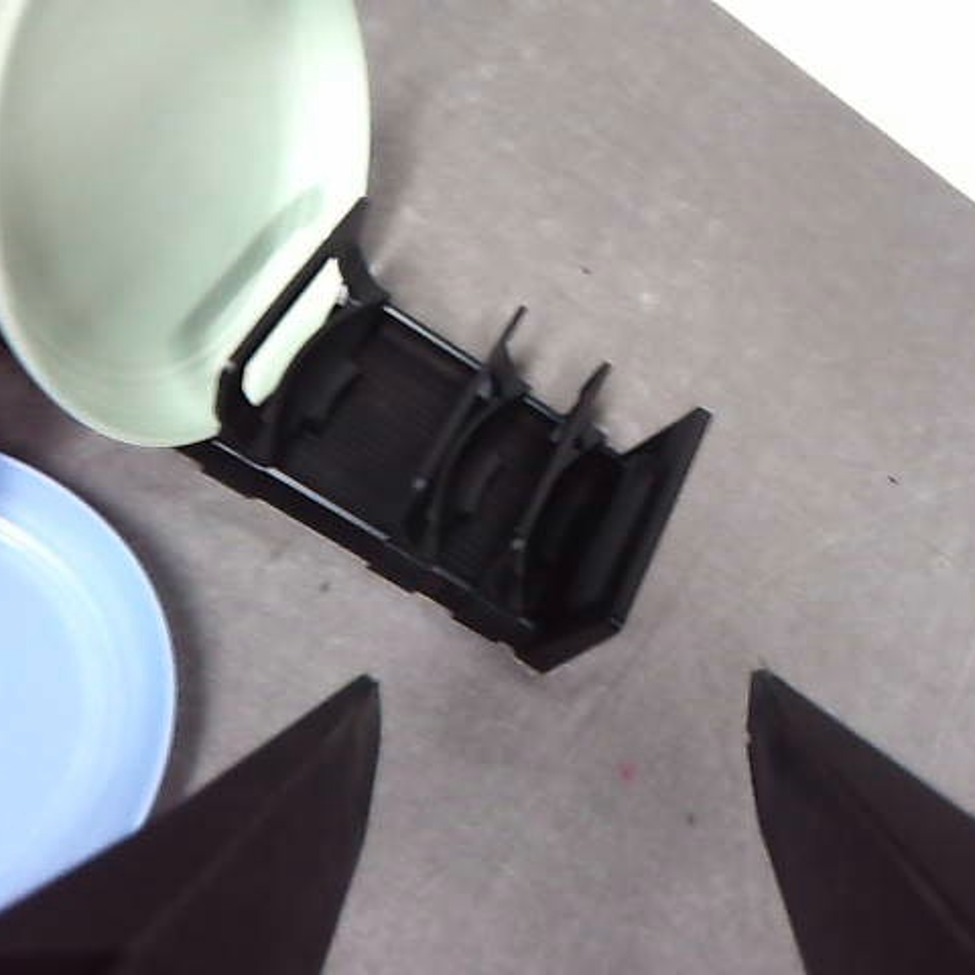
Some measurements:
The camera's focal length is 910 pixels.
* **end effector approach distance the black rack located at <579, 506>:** 300 millimetres.
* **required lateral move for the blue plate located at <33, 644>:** Left.
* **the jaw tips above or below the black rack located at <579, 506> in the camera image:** Below.
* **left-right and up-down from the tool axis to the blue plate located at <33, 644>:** 189 millimetres left, 100 millimetres down.
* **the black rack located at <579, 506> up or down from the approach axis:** Down.
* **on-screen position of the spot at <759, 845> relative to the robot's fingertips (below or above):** Below.
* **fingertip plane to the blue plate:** 182 millimetres.
